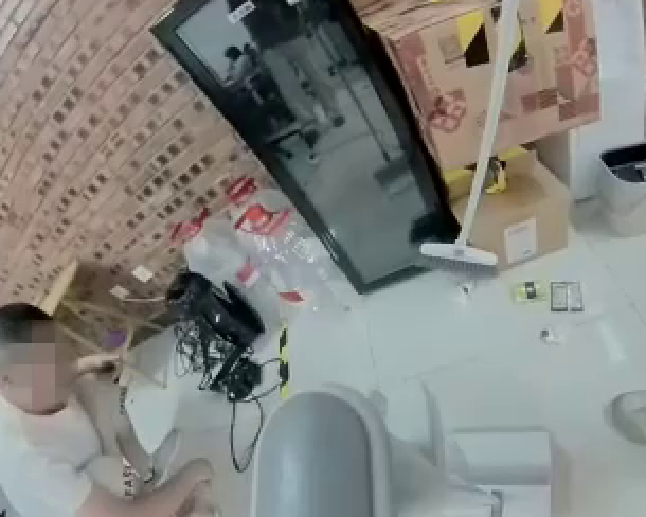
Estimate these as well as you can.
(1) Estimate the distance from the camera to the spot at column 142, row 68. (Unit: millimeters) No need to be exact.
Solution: 960 millimetres.
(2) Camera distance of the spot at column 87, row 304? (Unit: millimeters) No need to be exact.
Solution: 1485 millimetres.
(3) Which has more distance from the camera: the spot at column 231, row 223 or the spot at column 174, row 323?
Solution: The spot at column 174, row 323.
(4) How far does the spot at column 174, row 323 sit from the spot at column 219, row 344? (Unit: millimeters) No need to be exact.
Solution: 710 millimetres.
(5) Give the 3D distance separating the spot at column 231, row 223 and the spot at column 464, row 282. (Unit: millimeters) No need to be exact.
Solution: 822 millimetres.
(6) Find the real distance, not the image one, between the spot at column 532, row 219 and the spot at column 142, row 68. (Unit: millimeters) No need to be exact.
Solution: 1278 millimetres.
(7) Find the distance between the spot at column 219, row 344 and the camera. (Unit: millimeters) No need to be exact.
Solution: 1197 millimetres.
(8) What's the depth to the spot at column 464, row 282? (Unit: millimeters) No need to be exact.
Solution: 994 millimetres.
